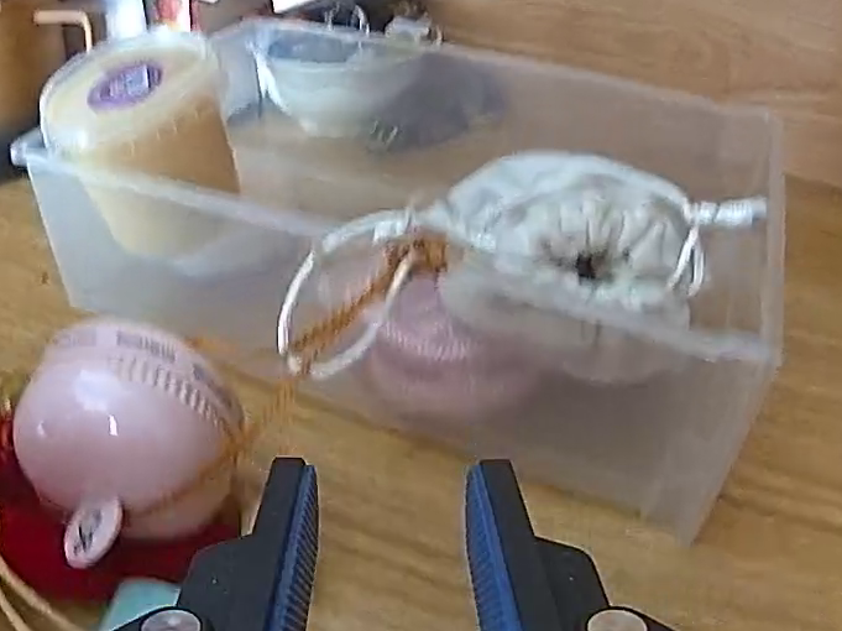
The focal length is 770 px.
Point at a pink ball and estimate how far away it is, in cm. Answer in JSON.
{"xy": [124, 411], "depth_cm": 17.7}
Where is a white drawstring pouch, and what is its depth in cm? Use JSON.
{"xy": [570, 249], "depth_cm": 19.1}
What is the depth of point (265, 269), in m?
0.227
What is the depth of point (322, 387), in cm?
25.2
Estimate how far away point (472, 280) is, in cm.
19.2
